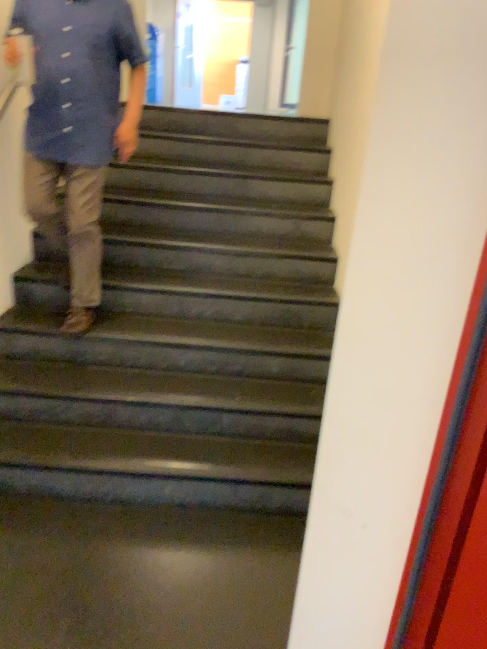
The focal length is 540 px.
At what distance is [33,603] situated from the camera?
171 centimetres

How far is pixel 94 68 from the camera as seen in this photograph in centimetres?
218

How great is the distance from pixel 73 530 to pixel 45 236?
148 centimetres

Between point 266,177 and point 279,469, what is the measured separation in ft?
6.18

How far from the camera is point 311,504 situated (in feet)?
3.49

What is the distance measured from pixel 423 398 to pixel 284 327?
1.91 m

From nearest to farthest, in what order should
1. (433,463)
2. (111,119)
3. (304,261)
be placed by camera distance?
1. (433,463)
2. (111,119)
3. (304,261)

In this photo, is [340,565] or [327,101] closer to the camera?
[340,565]

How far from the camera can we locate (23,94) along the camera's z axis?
2385 mm

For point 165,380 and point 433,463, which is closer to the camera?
point 433,463

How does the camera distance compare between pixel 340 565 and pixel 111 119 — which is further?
pixel 111 119

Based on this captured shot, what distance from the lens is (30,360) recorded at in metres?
2.53

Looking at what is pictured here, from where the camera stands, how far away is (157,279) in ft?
9.37

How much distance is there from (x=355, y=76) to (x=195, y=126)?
130 cm

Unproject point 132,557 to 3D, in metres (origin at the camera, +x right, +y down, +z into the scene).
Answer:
(-0.39, 0.86, 1.91)

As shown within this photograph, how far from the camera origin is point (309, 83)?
415 cm

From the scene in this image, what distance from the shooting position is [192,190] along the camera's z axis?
3213 mm

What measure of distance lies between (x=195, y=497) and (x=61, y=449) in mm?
585

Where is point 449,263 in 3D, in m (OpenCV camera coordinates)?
(0.26, -0.07, 0.68)

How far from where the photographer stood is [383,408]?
0.84m

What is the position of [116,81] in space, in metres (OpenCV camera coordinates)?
(-0.54, -1.01, 2.30)

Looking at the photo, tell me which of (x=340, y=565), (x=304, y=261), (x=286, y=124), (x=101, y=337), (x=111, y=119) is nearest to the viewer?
(x=340, y=565)

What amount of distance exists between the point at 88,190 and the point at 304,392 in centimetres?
132
